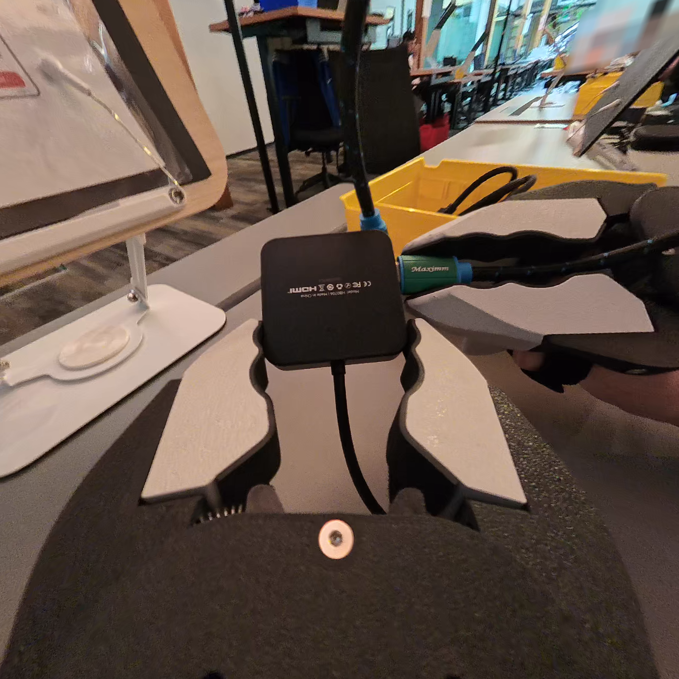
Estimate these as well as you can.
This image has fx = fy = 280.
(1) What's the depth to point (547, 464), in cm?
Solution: About 6.7 centimetres.
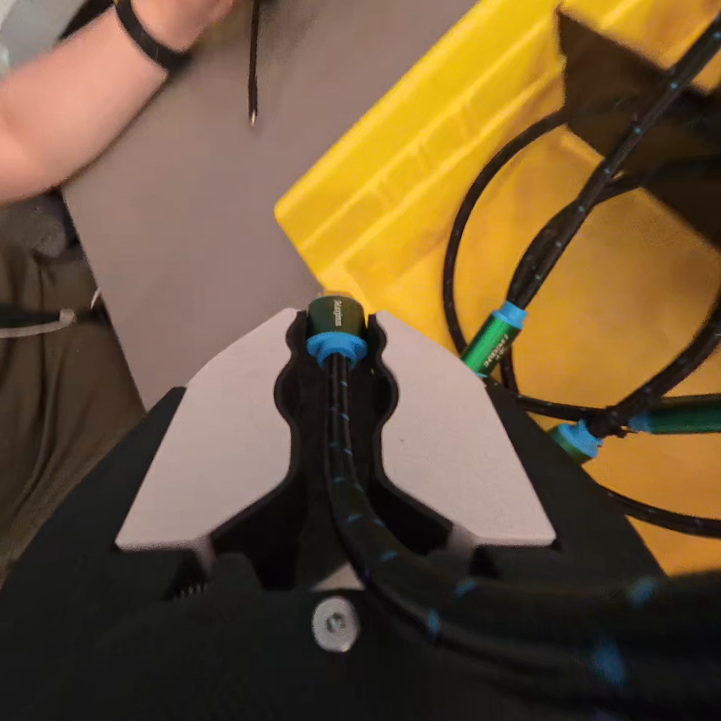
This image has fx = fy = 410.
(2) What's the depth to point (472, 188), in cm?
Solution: About 21.0 centimetres.
